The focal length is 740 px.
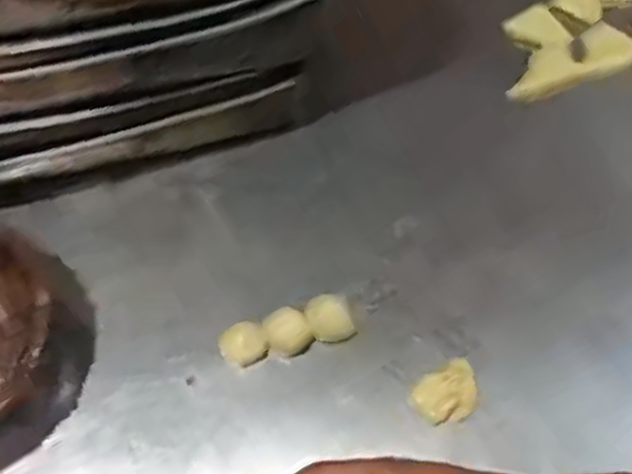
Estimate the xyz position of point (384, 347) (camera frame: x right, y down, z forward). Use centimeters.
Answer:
(4.9, 8.0, 53.4)

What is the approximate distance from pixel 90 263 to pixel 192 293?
7.9 centimetres

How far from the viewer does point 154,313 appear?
0.561m

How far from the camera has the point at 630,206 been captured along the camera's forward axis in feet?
2.001

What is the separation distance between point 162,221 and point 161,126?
0.245ft

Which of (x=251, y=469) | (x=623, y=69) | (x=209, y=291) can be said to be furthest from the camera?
(x=623, y=69)

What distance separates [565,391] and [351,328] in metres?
0.159

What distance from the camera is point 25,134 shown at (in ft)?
1.819

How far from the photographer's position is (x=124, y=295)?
560 millimetres

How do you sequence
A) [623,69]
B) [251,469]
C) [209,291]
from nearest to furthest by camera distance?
[251,469] < [209,291] < [623,69]

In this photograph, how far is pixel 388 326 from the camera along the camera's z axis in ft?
1.769

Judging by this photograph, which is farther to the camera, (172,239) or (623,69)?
(623,69)

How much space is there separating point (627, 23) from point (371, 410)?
0.436m

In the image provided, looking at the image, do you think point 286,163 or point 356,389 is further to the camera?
point 286,163

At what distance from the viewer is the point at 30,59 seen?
0.485 metres

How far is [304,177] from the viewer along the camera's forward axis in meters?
0.588

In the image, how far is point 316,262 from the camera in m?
0.577

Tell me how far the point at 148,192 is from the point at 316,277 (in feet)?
0.488

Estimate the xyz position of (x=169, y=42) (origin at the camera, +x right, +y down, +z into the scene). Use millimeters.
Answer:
(-102, -136, 515)

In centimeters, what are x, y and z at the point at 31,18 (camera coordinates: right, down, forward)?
(-17.2, -13.3, 45.0)

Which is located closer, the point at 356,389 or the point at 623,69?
the point at 356,389

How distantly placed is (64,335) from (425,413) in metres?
0.263

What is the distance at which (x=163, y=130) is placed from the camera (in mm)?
583
